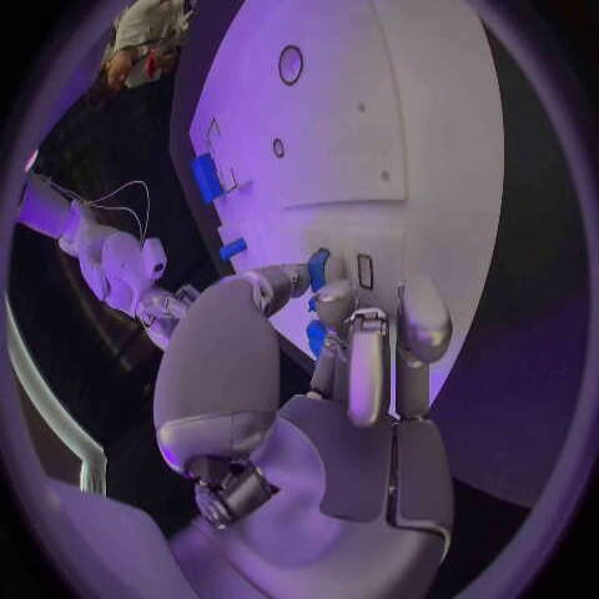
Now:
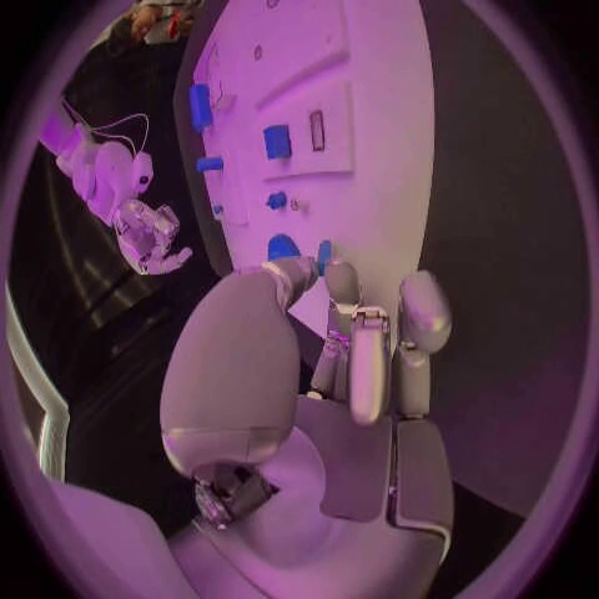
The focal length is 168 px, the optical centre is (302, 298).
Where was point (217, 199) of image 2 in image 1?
[240, 267]
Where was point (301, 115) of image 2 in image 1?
[345, 245]
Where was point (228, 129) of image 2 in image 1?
[246, 211]
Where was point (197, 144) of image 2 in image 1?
[206, 203]
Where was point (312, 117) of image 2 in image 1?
[360, 254]
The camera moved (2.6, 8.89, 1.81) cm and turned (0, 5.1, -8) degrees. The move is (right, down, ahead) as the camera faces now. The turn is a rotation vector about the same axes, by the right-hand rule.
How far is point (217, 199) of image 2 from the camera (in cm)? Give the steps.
Same point in image 1: (240, 267)
Lens distortion: too large to triangulate
Depth by eye ≈ 28.3 cm
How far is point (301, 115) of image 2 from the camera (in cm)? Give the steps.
Same point in image 1: (345, 245)
Lens distortion: too large to triangulate
Depth by eye ≈ 10.3 cm
